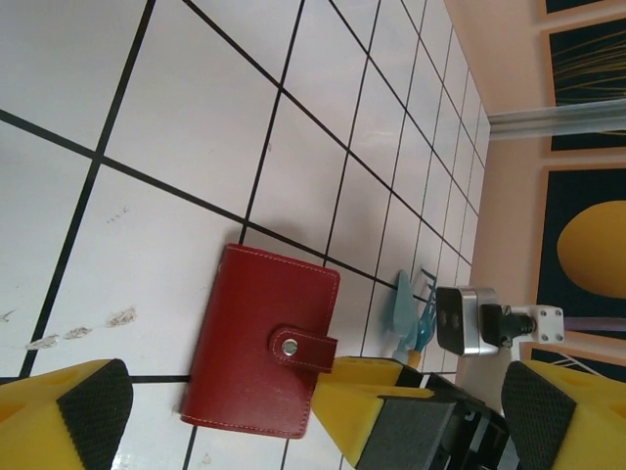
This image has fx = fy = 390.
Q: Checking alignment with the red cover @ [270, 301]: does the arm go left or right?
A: Left
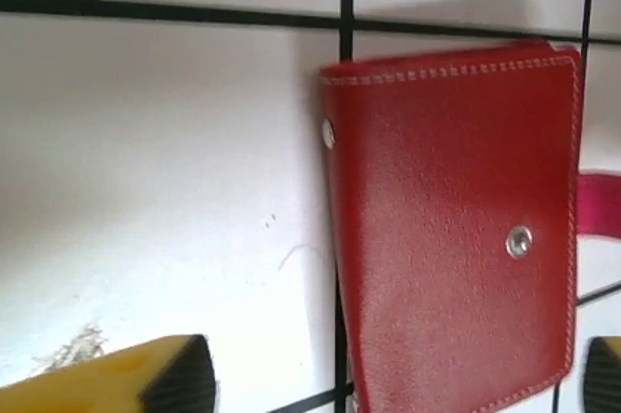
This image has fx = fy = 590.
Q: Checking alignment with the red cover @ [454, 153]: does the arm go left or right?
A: Right
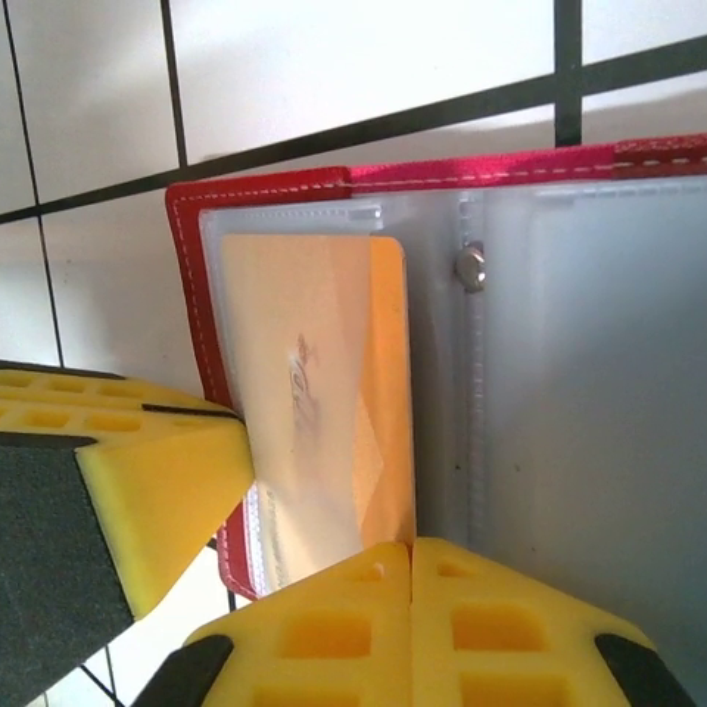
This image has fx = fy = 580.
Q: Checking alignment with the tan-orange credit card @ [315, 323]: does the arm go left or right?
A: Left
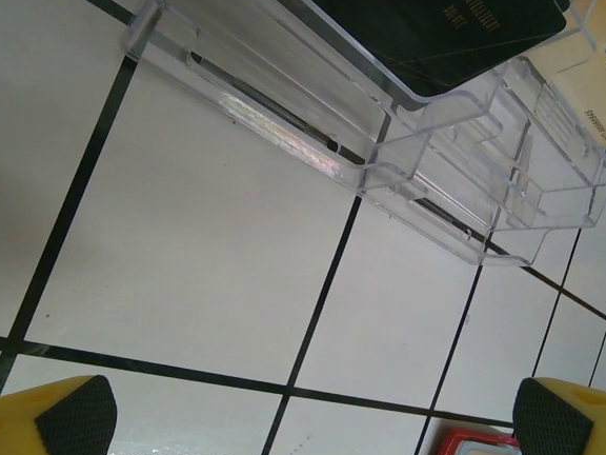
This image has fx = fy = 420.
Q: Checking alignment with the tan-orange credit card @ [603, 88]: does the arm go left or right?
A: Right
